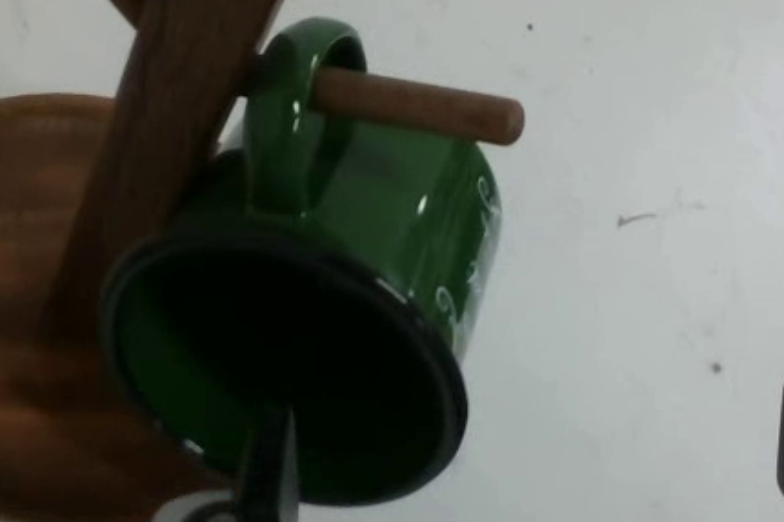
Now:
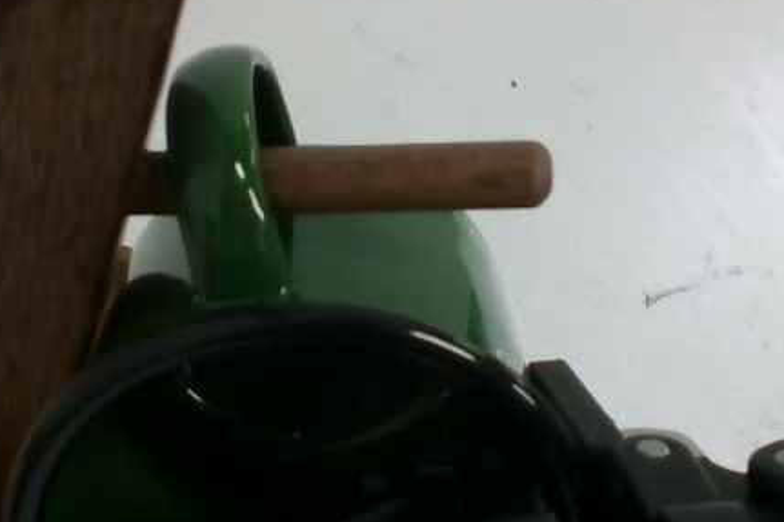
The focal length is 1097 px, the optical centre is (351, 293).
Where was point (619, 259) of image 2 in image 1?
[600, 184]
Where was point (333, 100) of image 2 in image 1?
[377, 24]
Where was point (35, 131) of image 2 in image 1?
[187, 22]
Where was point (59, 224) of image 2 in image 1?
[189, 88]
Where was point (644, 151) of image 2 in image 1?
[636, 97]
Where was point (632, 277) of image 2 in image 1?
[608, 200]
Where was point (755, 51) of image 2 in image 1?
[748, 21]
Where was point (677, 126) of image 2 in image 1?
[668, 79]
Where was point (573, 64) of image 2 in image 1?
[585, 15]
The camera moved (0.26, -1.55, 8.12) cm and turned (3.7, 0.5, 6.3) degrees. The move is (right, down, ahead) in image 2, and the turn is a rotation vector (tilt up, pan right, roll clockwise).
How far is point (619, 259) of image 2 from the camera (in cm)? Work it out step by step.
Same point in image 1: (600, 184)
Lens distortion: small
Without the rotation = (600, 184) rotated by (-3.7, -0.5, -6.3) degrees = (579, 229)
Parallax in x = 579 - 619 = -40 px
Pixels from centre = 579 - 351 = 228 px
Depth = (focal length * move right - pixels from centre * move ahead) / parallax = (1097 * 0.26 - 228 * 8.12) / (-40) = (285.22 - 1851.36) / (-40) = -1566.14 / (-40) = 39.2 cm
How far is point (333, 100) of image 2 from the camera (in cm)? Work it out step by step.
Same point in image 1: (377, 24)
Lens distortion: small
Without the rotation = (377, 24) rotated by (-3.7, -0.5, -6.3) degrees = (342, 97)
Parallax in x = 342 - 333 = 9 px, too small to triangulate
Depth ~ 39.0 cm
